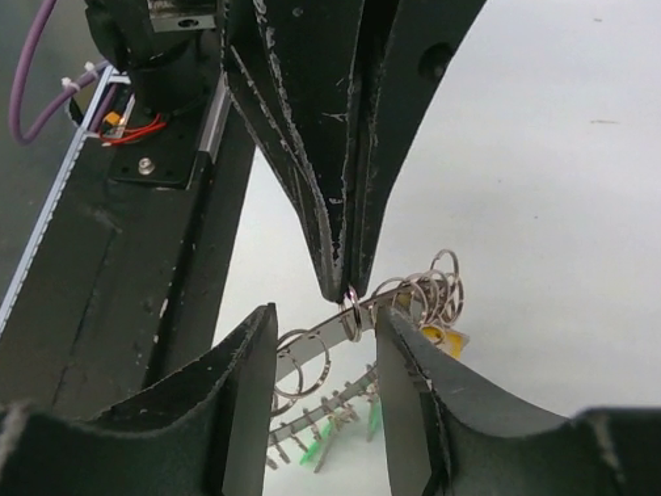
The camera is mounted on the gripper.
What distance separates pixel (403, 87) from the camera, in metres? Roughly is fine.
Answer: About 0.11 m.
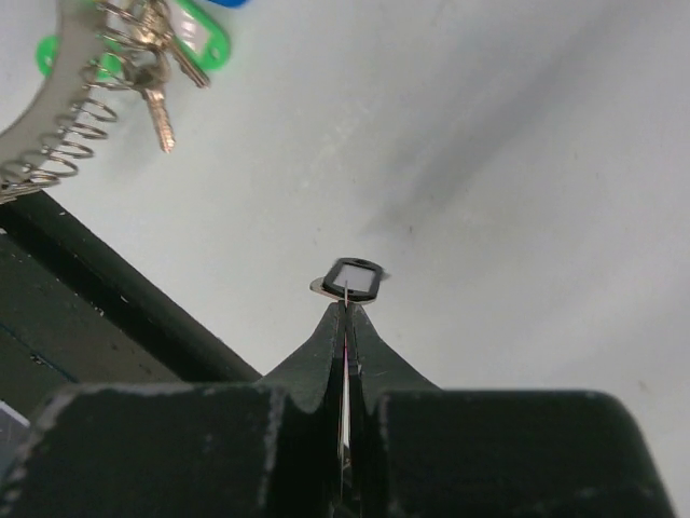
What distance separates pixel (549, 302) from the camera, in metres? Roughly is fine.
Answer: About 0.23 m.
